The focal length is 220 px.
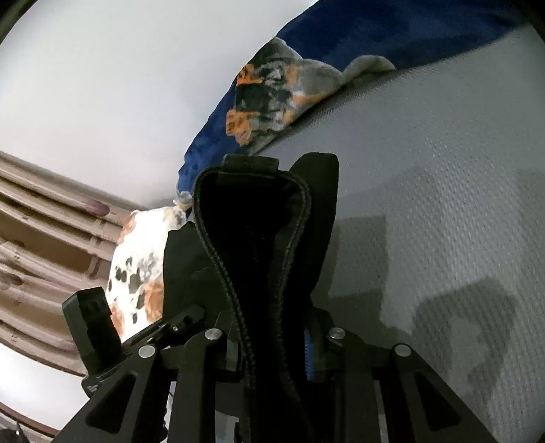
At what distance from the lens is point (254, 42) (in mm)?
283

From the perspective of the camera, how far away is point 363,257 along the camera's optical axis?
0.183m

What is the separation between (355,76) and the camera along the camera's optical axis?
0.763 ft

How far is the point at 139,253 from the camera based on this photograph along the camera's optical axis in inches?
25.97

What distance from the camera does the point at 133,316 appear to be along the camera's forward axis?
0.571 metres

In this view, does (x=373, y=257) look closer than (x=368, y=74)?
Yes

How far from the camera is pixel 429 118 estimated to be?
0.164 meters

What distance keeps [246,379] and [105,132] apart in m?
0.747

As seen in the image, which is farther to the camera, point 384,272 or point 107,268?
point 107,268

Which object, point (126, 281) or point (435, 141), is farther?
point (126, 281)

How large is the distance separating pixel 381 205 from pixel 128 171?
83.1cm

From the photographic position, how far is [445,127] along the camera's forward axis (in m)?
0.148

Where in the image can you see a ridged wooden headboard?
[39, 242]

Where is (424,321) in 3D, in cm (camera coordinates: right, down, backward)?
(10.9, 6.9, -12.1)

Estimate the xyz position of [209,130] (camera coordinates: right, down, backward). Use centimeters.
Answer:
(-11.8, -17.2, -38.7)

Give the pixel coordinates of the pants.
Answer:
(258, 242)

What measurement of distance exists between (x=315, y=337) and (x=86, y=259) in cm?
114.0

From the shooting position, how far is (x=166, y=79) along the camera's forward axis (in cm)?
35.8

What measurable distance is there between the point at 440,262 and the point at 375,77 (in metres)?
0.249
